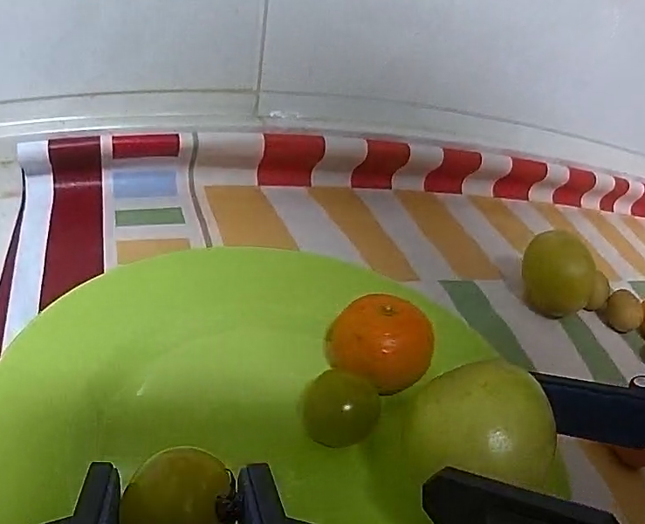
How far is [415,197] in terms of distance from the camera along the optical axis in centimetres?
39.9

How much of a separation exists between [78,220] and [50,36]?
0.119 metres

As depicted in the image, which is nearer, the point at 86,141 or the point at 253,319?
the point at 253,319

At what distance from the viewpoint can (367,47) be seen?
0.356 meters

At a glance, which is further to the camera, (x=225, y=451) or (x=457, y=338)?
(x=457, y=338)

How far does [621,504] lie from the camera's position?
0.203m

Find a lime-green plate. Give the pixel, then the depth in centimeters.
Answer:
[45, 413], 15.8 centimeters

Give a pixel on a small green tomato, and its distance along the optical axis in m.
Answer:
(178,509), 0.099 m

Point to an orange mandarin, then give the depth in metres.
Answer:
(381,341), 0.204 metres

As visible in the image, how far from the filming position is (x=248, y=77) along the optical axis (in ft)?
1.117

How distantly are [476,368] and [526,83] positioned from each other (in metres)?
0.344

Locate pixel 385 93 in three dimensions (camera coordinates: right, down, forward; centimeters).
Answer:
(5.1, -12.3, 38.2)

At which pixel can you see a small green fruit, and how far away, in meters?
(339, 409), 0.181 meters

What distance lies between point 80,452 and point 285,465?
7.2 cm

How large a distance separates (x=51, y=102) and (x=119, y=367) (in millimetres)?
201

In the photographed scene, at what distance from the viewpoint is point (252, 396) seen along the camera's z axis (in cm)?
20.1

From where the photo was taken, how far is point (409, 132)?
39.6cm

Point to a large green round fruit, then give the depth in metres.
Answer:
[482,426], 0.142 metres

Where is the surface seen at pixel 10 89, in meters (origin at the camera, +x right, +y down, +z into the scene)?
(-0.186, -0.116, 0.283)

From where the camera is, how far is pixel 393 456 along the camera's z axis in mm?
193

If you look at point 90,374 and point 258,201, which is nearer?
point 90,374

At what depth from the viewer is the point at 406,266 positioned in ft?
1.038
